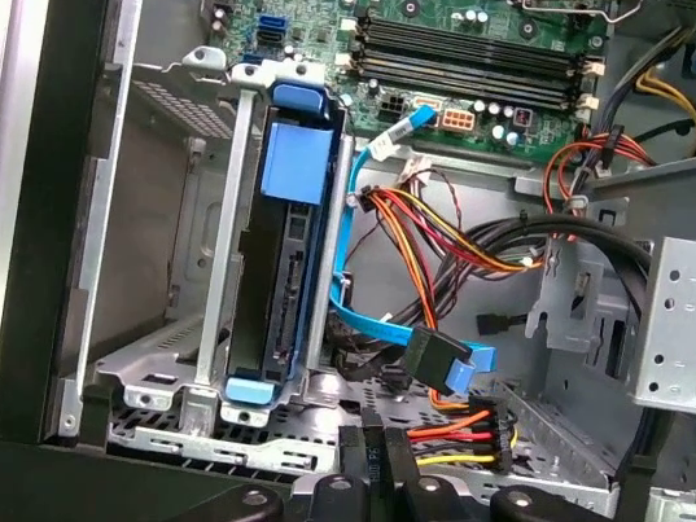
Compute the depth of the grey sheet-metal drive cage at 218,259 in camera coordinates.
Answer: 19 centimetres
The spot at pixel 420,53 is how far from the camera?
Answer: 32 centimetres
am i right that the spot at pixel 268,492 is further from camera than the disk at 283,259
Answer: No
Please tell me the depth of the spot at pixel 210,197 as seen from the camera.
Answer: 34 centimetres
